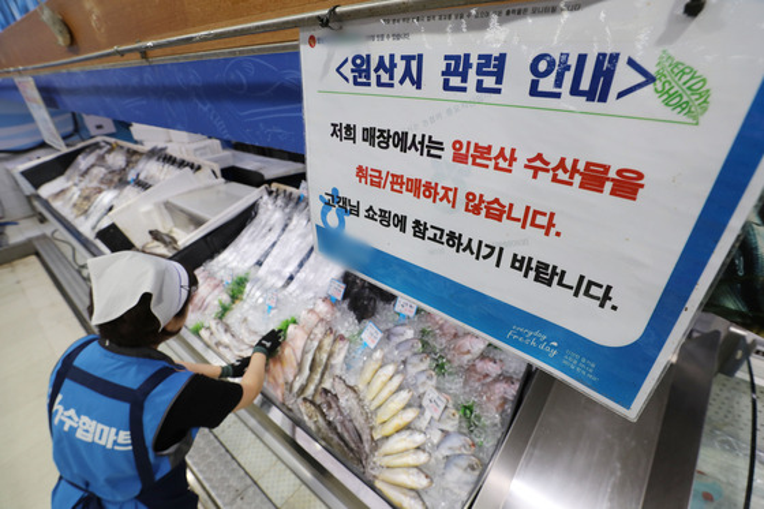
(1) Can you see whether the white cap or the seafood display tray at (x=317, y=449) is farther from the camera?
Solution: The seafood display tray is further.
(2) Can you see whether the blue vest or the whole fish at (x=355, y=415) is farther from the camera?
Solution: The whole fish is further.
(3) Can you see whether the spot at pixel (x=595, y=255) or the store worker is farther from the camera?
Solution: The store worker is further.
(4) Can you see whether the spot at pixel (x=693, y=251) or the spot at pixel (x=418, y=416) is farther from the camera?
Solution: The spot at pixel (x=418, y=416) is further.
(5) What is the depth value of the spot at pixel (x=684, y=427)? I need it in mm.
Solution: 968 mm from the camera.
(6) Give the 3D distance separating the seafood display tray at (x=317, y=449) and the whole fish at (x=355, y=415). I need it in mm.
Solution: I'd say 175 mm.
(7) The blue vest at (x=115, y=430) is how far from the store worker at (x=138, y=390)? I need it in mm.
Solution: ~117 mm
